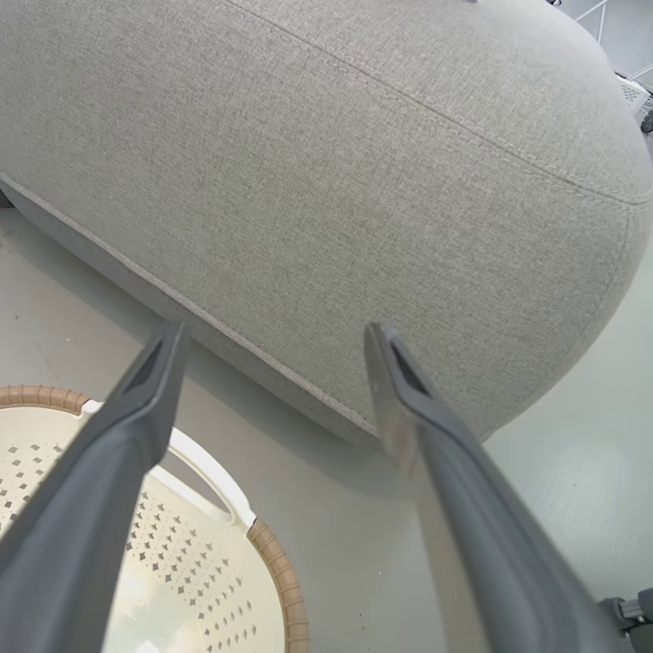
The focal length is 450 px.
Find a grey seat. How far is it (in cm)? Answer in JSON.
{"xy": [324, 166], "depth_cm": 26.1}
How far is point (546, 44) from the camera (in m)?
0.302
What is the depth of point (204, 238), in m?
0.326
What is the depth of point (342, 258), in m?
0.280
